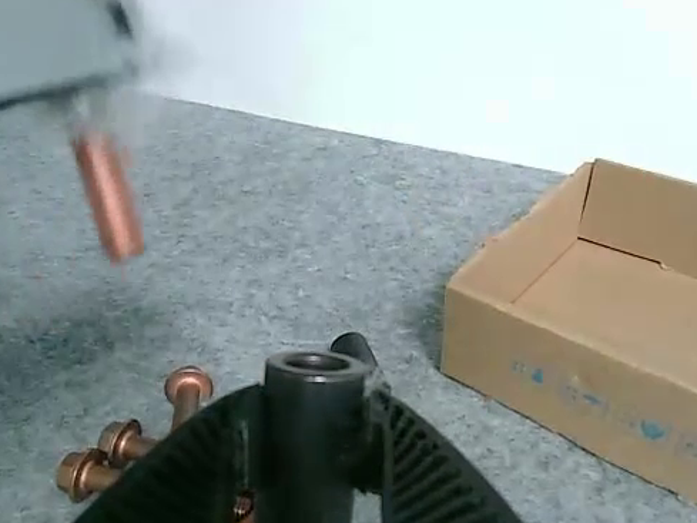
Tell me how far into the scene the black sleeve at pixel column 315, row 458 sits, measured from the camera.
about 4.5 inches
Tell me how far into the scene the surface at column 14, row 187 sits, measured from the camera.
about 17.7 inches
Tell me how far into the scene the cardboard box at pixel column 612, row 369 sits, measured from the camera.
about 9.1 inches
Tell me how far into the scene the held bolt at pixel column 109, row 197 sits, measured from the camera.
about 5.1 inches
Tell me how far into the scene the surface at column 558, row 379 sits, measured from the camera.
about 9.8 inches
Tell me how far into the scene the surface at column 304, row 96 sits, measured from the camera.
about 20.8 inches
